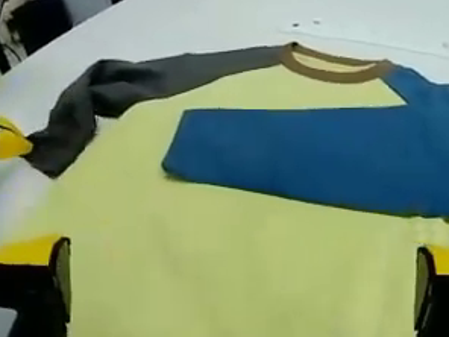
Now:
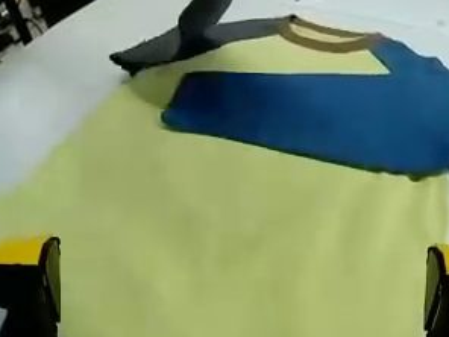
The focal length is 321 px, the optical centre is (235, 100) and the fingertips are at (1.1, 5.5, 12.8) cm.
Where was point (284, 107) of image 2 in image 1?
[297, 147]
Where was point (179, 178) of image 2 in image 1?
[187, 236]
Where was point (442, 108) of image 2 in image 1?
out of view
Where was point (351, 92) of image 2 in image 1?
[367, 127]
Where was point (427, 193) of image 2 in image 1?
out of view
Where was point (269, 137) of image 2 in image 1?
[285, 184]
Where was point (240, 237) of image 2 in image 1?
[261, 304]
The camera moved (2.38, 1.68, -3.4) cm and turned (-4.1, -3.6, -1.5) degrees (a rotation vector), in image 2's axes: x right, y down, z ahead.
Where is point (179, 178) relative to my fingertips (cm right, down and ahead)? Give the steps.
Match in image 1: (187, 236)
Lens distortion: too large to triangulate
Depth ≈ 25.2 cm
Right of the camera ≈ -4.5 cm
Down from the camera ≈ 6.3 cm
From the fingertips = (right, down, depth) - fingertips = (-4.5, 6.3, 25.2) - (1.1, 5.5, 12.8) = (-5.6, 0.8, 12.4) cm
Would the fingertips close on that exact spot? no
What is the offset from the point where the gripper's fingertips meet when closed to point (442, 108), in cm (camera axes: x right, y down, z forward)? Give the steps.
Match in image 1: out of view, so can't triangulate
Depth ≈ 25.2 cm
Right of the camera ≈ 19.1 cm
Down from the camera ≈ 0.7 cm
From the fingertips = (right, down, depth) - fingertips = (19.1, 0.7, 25.2) - (1.1, 5.5, 12.8) = (18.0, -4.8, 12.4) cm
Would the fingertips close on that exact spot? no
